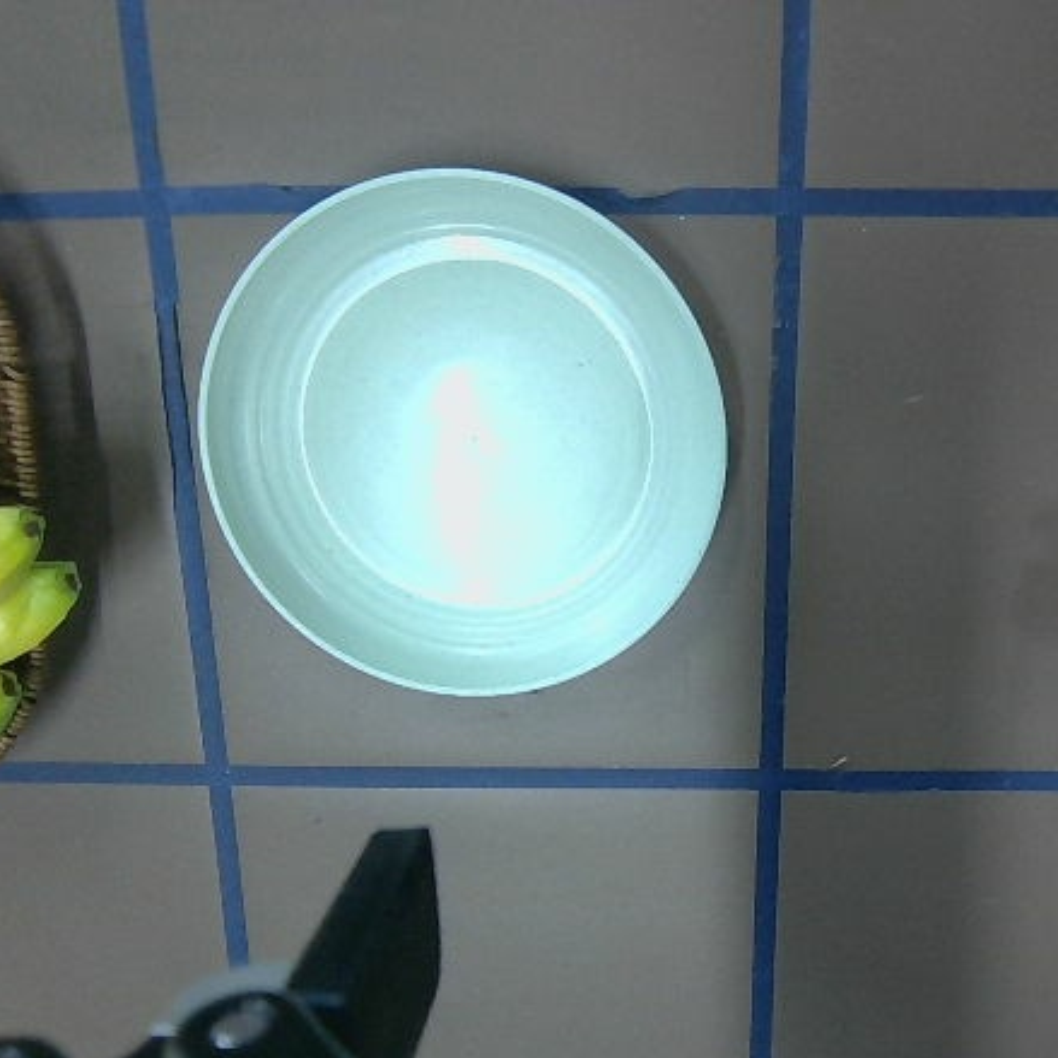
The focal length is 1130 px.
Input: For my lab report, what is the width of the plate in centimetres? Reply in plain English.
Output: The real-world width of the plate is close to 19.6 cm.
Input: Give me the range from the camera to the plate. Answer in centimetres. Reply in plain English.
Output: The picture puts the plate at a depth of 43.8 cm.
